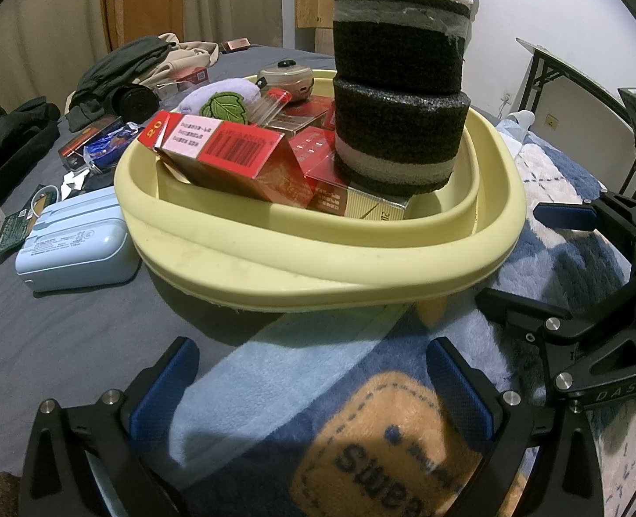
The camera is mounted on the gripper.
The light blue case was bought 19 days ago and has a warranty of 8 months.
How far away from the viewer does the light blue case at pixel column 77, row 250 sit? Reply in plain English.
10.3 centimeters, roughly.
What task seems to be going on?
The grippers seem to be gathering or sorting items in a container on a bed.
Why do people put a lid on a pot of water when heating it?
A lid keeps the heat in, so the water boils faster.
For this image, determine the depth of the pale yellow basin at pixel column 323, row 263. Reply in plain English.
Estimated at 8.0 centimeters.
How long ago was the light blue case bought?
19 days ago
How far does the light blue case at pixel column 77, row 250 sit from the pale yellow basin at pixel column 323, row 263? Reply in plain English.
About 13.3 centimeters.
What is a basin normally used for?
It is normally used for holding water or for washing things.
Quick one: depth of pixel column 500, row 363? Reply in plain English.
That's 10.0 centimeters.
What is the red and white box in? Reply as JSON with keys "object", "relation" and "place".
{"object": "red and white box", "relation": "in", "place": "pale yellow basin"}
